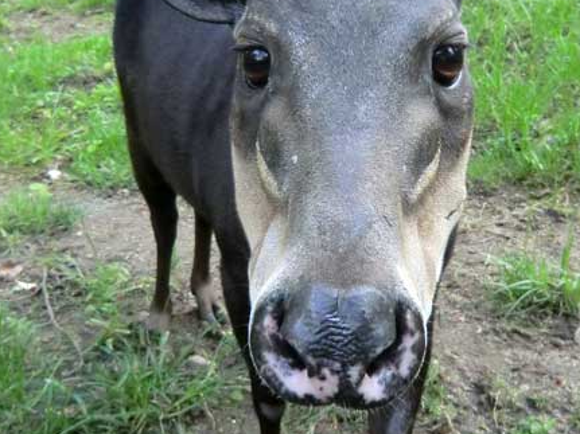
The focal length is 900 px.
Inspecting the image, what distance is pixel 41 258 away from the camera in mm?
4525

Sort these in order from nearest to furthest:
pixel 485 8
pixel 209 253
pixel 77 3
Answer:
pixel 209 253
pixel 485 8
pixel 77 3

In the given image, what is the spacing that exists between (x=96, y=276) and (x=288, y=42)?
8.09ft

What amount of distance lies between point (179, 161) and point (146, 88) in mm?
431

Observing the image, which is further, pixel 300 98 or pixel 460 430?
pixel 460 430

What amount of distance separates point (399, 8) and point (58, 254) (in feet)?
9.52

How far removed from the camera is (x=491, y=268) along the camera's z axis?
411 cm

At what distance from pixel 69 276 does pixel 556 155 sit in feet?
8.43

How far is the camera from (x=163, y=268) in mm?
3942

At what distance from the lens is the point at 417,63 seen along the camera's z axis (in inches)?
81.9

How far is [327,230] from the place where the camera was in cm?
174

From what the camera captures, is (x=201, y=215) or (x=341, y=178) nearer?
(x=341, y=178)

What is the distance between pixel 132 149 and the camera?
4.00 meters

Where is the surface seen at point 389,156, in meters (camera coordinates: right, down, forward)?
(0.22, -0.13, 1.92)

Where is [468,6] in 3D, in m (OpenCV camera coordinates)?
(1.29, -1.52, 6.31)

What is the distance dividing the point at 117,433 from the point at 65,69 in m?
3.89

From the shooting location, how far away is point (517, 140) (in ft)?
16.0

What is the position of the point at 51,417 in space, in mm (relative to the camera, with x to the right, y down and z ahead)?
(-836, 705, 3274)

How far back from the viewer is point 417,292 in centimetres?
187

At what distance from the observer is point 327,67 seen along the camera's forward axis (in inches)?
80.5

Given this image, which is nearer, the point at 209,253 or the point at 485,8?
the point at 209,253

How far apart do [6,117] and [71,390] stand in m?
3.06

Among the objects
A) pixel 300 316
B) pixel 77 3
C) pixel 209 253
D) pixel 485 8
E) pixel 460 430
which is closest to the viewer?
pixel 300 316
